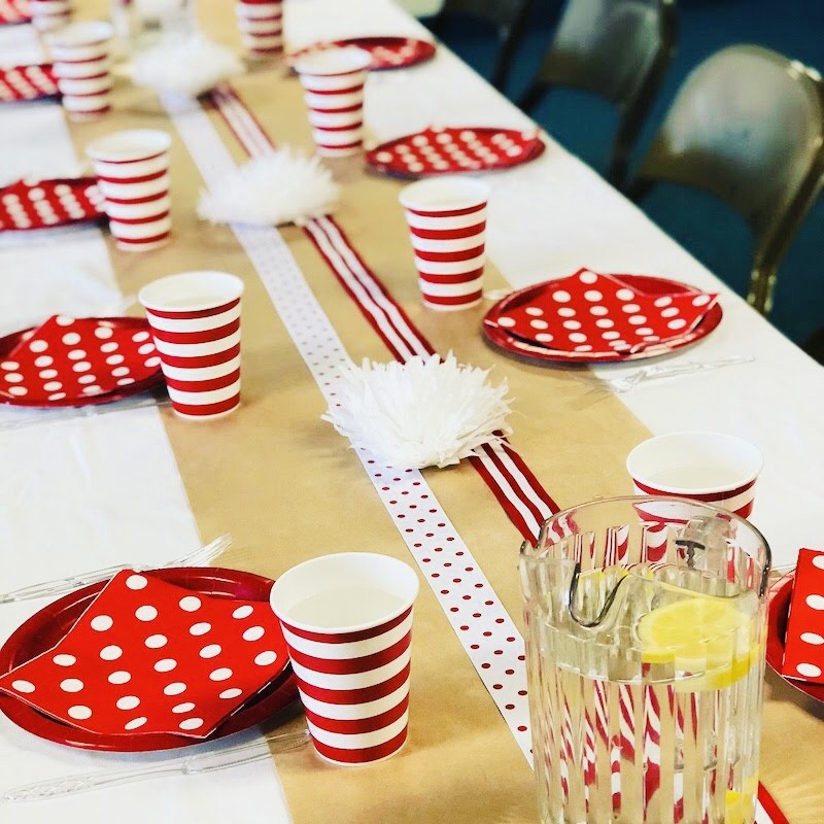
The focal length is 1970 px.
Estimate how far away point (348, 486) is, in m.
1.38
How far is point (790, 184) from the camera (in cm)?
187.5
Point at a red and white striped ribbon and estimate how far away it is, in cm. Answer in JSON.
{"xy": [398, 332], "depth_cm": 161.8}
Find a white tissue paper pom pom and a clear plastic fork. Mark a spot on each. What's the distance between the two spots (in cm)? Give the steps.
White tissue paper pom pom: at (419, 410), depth: about 139.4 cm
Clear plastic fork: at (657, 374), depth: about 150.2 cm
Offset in the image plane: about 18.4 cm
Depth offset = 150.2 - 139.4 = 10.8 cm
Distance = sqrt(offset in the image plane^2 + depth offset^2) = sqrt(18.4^2 + 10.8^2) = 21.3 cm
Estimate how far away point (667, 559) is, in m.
1.09
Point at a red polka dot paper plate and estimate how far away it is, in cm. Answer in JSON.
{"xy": [601, 318], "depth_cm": 156.9}
